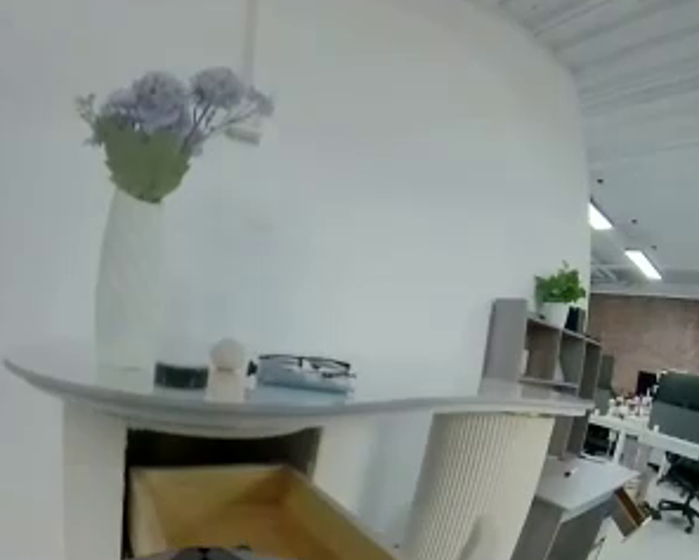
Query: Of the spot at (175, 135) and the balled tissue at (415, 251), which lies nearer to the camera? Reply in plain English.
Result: I can't spot any balled tissue.
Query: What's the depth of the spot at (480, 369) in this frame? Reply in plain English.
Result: The spot at (480, 369) sits about 139 cm away.
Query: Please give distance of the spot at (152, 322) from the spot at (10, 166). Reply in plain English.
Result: Just about 67 cm.
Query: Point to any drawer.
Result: (251, 516)
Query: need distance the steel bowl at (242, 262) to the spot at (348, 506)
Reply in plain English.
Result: I don't see any steel bowl in this image.
